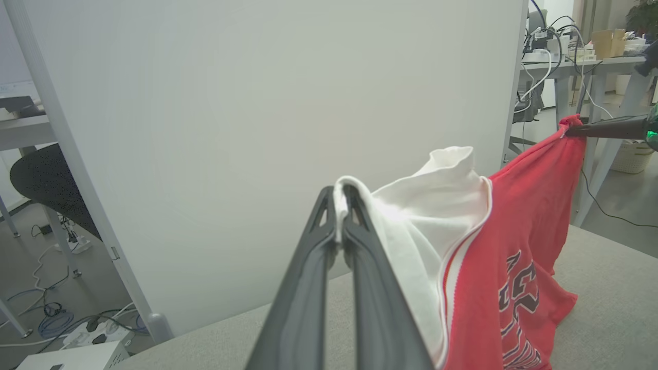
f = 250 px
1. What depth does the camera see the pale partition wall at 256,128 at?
23.0 inches.
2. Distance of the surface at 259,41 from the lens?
21.0 inches.
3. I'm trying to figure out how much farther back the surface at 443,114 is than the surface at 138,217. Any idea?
8.0 inches.
